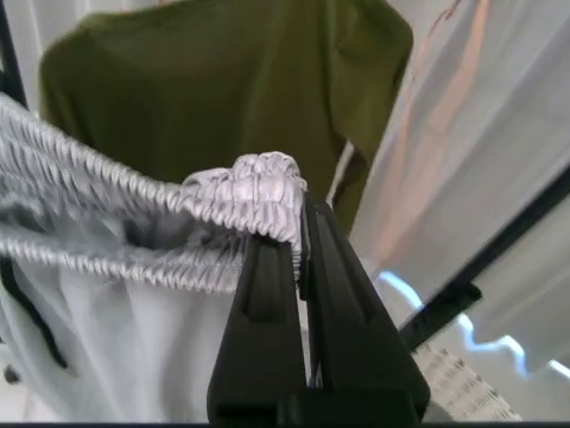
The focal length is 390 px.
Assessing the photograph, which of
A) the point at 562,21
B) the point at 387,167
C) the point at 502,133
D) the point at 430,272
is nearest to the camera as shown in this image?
the point at 562,21

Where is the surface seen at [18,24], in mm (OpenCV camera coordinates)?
(-930, -662, 1266)

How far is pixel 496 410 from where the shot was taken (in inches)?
29.52

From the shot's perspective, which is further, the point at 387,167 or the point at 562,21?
the point at 387,167

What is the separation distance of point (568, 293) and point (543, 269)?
101 millimetres

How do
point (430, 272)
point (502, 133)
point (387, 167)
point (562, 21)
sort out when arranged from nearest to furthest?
point (562, 21), point (502, 133), point (387, 167), point (430, 272)

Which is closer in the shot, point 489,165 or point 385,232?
point 489,165

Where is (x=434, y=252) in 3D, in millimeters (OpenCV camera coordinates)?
(469, 122, 1243)

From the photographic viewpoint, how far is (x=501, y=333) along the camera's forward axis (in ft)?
4.339

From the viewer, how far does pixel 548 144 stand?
926 mm

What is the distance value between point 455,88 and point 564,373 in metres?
1.098

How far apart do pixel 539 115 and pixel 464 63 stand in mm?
208

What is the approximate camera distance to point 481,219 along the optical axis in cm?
110.9

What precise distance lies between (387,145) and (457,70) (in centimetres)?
24.4

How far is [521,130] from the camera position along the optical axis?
3.040 feet

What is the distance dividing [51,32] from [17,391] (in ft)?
3.704

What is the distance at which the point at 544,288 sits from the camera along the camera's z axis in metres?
1.145

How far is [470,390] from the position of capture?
0.781m

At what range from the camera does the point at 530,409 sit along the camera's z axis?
4.138ft

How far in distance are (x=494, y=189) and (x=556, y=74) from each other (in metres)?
0.308

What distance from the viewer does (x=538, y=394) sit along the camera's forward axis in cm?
130.9

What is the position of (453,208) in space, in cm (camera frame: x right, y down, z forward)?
(47.5, -1.5, 111.8)

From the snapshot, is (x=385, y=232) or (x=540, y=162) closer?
(x=540, y=162)
